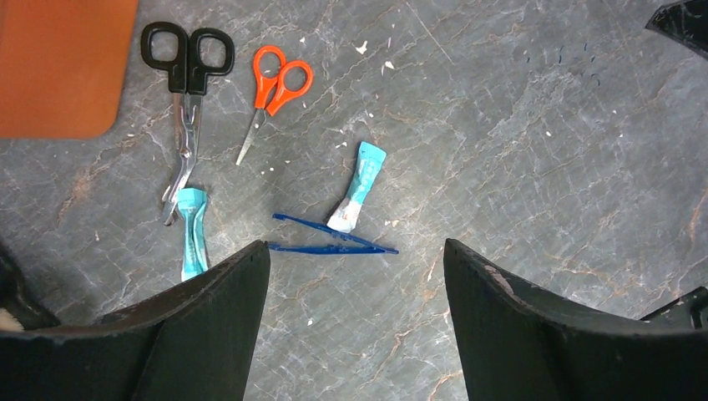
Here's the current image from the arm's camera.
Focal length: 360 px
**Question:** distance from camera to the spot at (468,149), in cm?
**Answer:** 31.2 cm

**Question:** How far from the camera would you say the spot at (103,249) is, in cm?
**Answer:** 26.6 cm

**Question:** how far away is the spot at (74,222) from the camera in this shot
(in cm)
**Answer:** 25.9 cm

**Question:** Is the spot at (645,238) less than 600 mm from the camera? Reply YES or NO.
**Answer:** YES

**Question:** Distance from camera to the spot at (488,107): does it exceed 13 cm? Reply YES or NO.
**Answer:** YES

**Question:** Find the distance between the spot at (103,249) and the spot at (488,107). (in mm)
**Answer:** 326 mm

